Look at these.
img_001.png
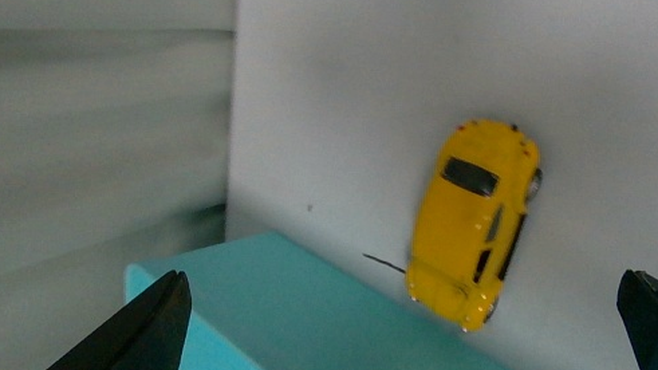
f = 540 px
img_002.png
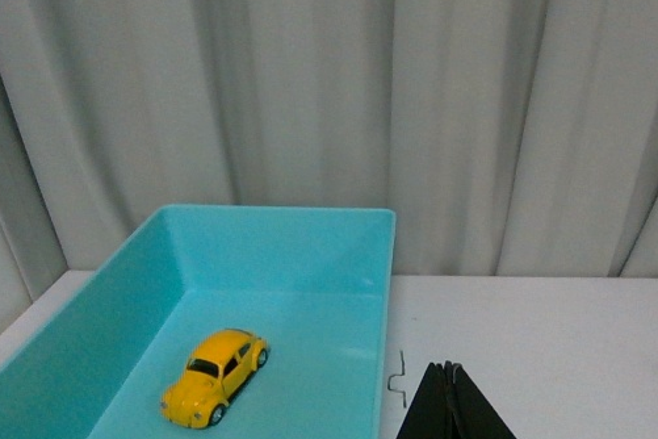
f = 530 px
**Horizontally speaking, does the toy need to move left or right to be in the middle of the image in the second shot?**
Right.

